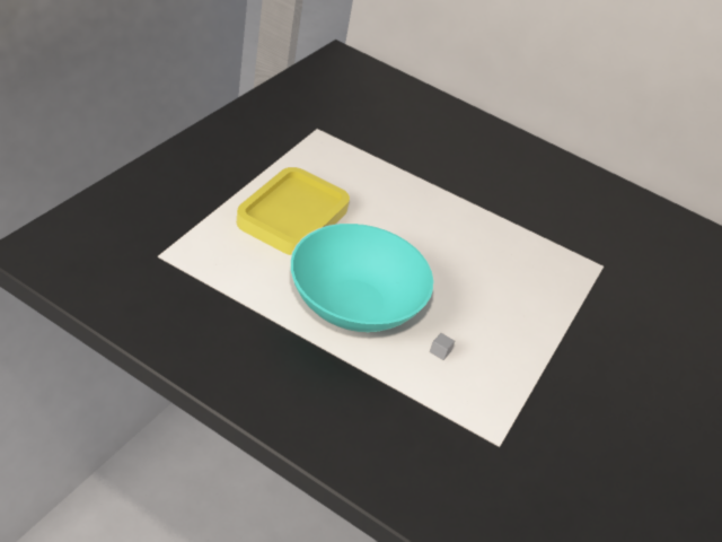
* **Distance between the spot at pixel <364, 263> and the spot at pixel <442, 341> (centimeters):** 13.4 centimeters
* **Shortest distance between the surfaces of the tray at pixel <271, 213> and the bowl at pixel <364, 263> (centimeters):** 2.4 centimeters
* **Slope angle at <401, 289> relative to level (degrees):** 41 degrees
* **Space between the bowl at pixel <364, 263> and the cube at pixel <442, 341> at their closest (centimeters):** 3.2 centimeters
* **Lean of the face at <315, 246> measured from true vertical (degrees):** 28 degrees
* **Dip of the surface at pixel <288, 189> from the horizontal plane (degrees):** 1 degree
